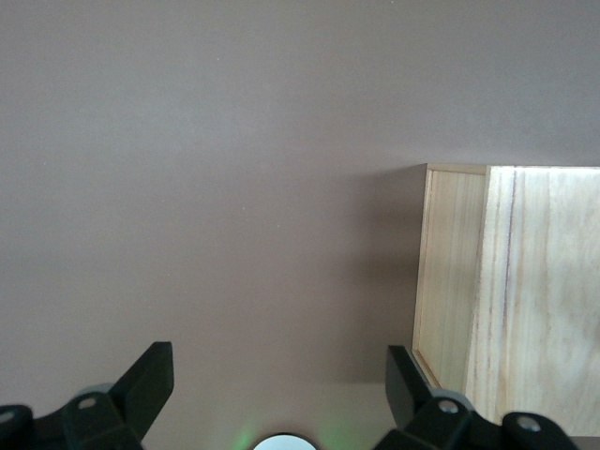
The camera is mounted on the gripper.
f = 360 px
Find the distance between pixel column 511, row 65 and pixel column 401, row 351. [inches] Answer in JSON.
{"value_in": 24.3}
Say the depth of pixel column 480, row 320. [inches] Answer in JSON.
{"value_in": 17.2}
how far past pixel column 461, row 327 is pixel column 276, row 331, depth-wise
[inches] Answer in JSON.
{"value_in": 7.6}
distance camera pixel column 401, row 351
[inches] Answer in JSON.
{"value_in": 5.8}
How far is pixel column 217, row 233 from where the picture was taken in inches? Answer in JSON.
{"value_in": 24.9}
